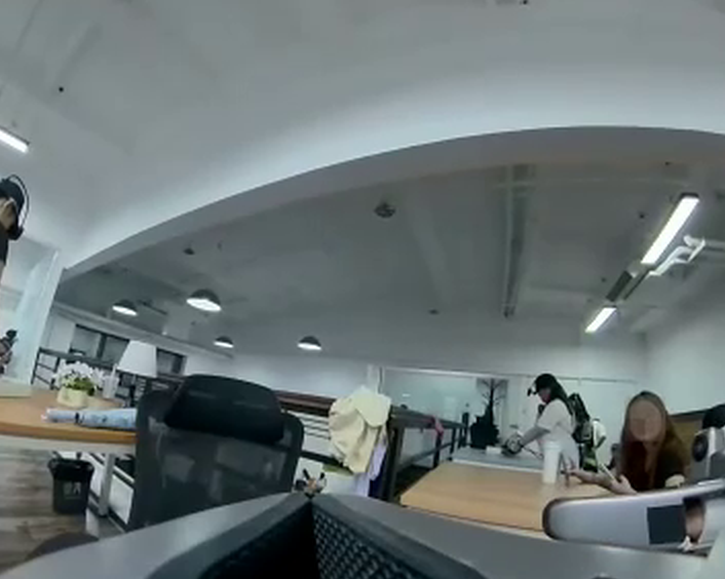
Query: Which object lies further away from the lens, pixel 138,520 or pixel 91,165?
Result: Pixel 91,165
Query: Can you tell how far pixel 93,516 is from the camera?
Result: 1.1 m
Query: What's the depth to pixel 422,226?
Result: 4.0 m
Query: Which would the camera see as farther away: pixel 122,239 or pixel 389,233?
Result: Pixel 389,233
